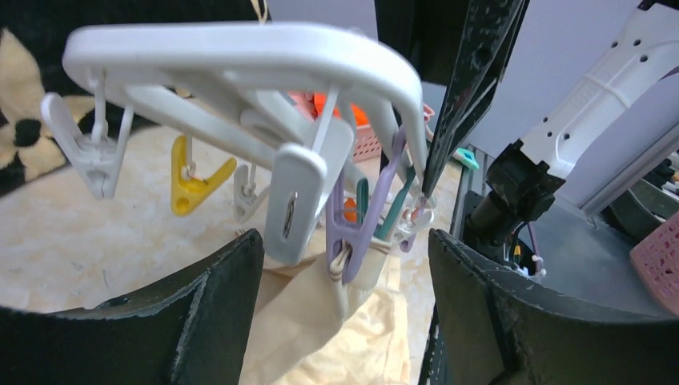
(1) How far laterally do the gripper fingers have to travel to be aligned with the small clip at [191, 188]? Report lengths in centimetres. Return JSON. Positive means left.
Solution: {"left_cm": 9}
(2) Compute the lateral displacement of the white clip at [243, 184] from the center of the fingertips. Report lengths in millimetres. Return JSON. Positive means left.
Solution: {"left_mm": 77}
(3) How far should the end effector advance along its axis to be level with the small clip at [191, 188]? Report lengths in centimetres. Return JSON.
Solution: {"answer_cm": 5}
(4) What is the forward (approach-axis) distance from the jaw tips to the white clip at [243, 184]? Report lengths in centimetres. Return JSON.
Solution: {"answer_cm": 9}
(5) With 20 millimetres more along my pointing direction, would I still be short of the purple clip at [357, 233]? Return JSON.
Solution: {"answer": false}
